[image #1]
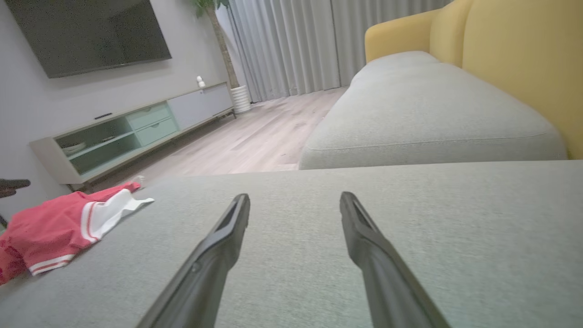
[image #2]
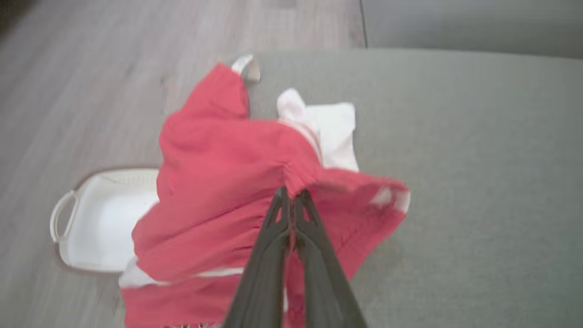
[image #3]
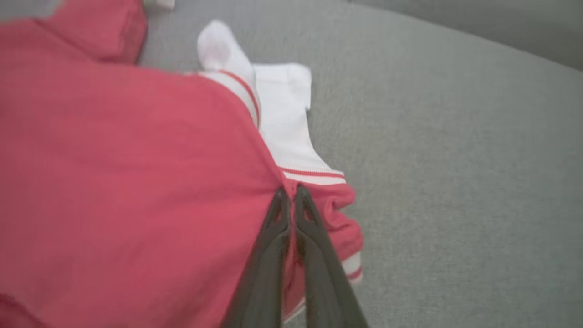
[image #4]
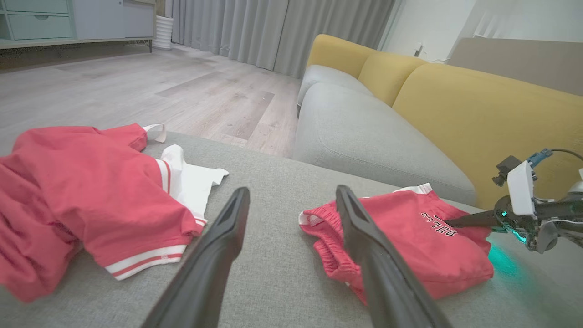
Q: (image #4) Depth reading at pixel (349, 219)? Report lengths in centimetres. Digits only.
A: 8
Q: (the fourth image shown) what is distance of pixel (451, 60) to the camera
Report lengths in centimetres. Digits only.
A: 158
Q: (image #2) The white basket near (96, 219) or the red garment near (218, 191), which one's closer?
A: red garment
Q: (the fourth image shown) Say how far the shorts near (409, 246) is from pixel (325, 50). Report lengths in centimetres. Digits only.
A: 285
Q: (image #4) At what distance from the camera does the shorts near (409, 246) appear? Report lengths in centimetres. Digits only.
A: 23
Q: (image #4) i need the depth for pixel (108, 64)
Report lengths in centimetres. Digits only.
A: 177
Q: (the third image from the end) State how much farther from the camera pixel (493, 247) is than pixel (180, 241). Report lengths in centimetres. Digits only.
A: 5
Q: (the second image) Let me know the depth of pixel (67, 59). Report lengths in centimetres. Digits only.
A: 95
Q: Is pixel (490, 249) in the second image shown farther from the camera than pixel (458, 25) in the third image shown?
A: No
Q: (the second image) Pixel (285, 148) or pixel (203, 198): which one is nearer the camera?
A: pixel (203, 198)
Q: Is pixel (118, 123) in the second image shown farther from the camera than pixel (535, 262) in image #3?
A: Yes
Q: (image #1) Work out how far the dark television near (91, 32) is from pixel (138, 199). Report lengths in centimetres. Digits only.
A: 238
